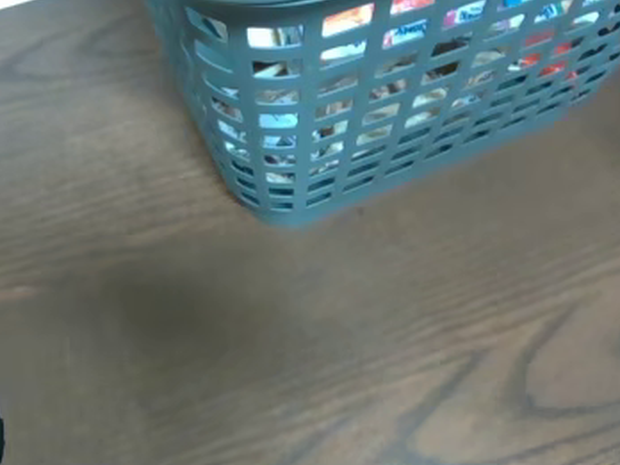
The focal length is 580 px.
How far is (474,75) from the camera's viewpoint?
380 mm

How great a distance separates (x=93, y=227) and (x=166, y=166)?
83 mm

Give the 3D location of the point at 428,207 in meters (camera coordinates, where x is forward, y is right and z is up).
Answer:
(0.500, 0.100, 0.022)

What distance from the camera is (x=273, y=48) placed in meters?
0.26

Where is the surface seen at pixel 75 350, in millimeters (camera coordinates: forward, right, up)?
(425, -176, -88)

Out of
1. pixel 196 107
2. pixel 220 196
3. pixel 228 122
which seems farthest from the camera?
pixel 220 196

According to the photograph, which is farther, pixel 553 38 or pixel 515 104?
pixel 515 104

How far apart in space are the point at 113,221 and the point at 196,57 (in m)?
0.23

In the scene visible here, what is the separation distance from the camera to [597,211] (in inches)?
19.91

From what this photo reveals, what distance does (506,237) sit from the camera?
489 millimetres

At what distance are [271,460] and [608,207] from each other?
0.35 meters

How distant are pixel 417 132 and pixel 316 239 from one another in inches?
4.78

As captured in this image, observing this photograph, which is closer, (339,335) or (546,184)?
(339,335)

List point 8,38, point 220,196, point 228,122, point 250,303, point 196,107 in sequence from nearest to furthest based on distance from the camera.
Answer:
point 228,122
point 196,107
point 250,303
point 220,196
point 8,38

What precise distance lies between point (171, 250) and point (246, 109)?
192 mm

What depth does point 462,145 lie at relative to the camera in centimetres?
48.6

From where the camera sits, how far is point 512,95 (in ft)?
1.42

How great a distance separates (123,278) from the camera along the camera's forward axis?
0.46 m

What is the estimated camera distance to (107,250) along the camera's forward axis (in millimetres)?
466

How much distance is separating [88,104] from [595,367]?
0.49 metres

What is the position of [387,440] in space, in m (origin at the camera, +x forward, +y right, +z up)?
(0.407, 0.052, -0.144)

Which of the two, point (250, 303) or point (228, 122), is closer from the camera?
point (228, 122)

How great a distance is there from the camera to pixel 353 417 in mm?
413
